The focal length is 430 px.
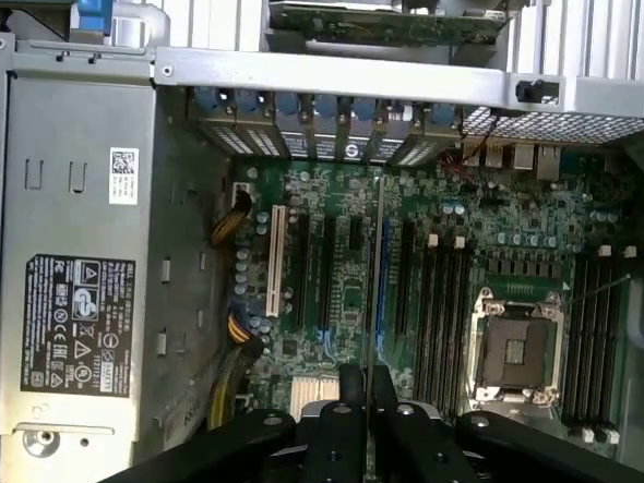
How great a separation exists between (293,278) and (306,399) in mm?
96

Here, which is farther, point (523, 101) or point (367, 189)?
point (367, 189)

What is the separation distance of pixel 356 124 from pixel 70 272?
0.528 ft

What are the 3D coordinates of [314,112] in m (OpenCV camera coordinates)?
(-0.004, -0.069, 0.231)

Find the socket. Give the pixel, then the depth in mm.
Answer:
[516, 352], 342 mm

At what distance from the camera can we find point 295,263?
1.125ft

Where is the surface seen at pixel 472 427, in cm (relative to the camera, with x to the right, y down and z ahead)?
(3.5, 4.3, 9.8)

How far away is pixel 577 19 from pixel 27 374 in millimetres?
465

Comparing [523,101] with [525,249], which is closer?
[523,101]

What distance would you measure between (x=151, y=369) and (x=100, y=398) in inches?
0.96

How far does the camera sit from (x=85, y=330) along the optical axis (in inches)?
7.76

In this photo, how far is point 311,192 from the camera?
1.128 ft

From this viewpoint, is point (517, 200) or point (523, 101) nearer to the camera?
point (523, 101)

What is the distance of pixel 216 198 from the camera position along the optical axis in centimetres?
31.3

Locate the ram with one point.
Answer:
(373, 310)

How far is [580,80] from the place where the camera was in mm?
191

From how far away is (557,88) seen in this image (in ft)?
0.629

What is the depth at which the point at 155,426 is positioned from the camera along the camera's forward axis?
0.731 ft

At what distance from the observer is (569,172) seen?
13.40 inches
